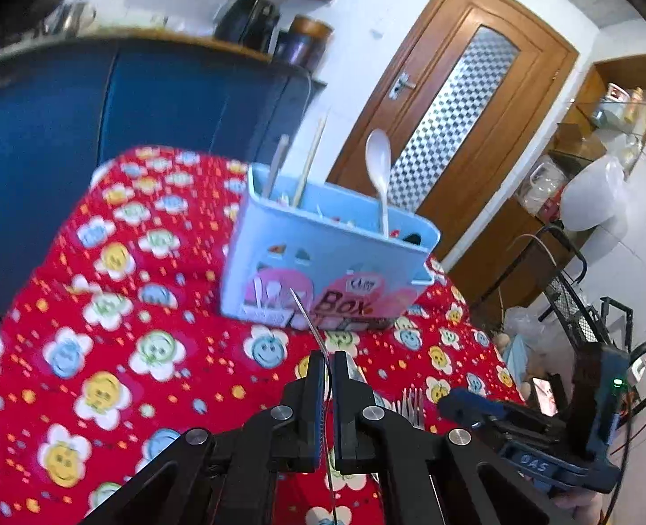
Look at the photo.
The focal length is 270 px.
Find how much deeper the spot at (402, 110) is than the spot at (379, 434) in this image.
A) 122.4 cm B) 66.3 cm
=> A
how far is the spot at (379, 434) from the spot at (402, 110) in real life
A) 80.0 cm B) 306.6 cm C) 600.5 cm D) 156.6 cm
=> D
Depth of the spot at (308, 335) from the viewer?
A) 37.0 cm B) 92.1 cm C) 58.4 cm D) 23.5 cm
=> D
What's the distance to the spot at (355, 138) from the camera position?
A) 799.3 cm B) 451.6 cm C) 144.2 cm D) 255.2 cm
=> C
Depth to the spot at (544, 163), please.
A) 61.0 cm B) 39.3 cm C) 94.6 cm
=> C
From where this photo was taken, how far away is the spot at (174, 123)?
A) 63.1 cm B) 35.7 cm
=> A
